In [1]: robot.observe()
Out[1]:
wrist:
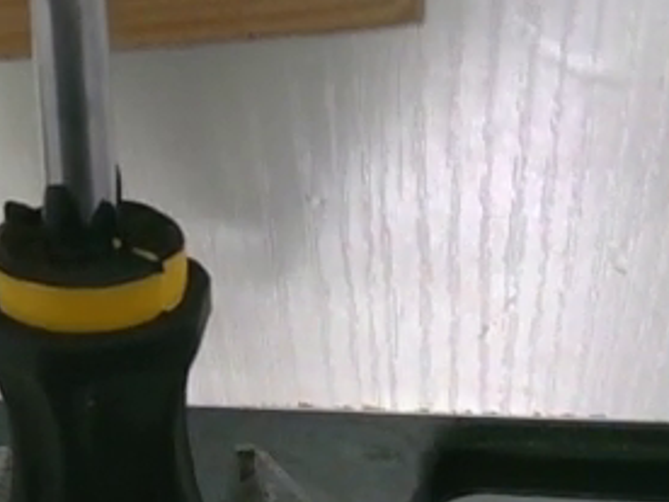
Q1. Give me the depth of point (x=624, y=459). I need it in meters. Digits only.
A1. 0.18

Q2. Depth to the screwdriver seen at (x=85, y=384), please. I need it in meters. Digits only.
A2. 0.10

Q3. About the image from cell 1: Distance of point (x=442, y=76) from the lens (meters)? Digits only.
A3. 0.13

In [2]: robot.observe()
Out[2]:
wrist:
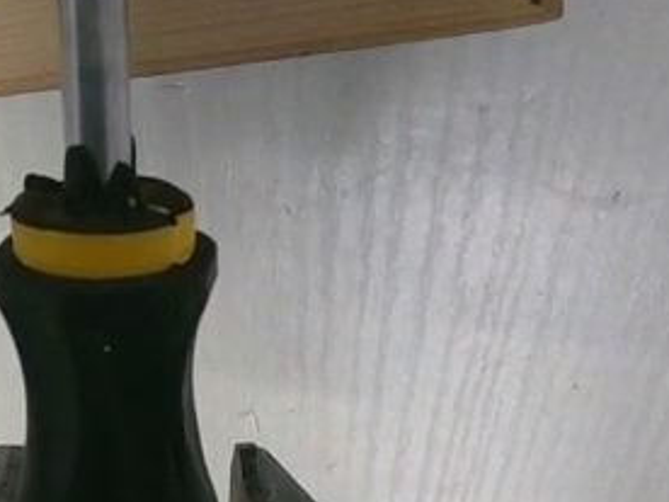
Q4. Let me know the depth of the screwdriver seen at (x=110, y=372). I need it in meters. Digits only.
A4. 0.10

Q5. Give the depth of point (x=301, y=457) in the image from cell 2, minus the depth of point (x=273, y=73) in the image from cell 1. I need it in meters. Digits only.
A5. 0.08

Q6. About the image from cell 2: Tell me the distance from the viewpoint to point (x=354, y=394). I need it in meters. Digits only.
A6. 0.19

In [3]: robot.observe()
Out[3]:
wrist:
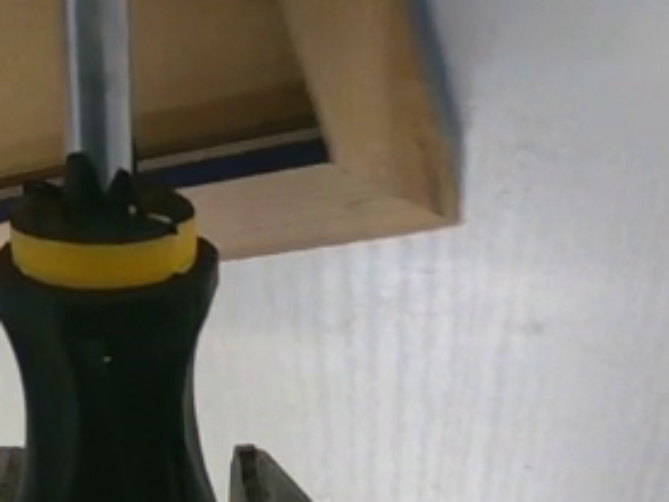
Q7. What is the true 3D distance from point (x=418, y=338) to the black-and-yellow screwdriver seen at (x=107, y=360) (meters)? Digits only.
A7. 0.11

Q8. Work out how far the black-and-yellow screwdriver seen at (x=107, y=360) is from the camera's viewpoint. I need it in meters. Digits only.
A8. 0.10

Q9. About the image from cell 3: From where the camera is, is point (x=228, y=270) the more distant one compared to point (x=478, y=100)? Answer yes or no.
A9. yes

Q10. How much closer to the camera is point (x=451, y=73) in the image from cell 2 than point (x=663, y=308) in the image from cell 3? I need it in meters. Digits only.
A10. 0.05

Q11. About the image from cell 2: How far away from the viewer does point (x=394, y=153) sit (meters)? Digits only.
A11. 0.15

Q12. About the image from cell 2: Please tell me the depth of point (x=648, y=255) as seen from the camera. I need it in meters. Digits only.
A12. 0.16

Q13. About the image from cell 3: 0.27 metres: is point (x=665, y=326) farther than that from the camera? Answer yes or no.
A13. no

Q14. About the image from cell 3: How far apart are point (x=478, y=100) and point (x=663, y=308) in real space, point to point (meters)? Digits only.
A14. 0.05

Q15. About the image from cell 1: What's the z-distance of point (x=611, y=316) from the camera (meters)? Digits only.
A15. 0.16

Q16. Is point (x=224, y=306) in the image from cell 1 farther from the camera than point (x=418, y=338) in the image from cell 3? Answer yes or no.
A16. no

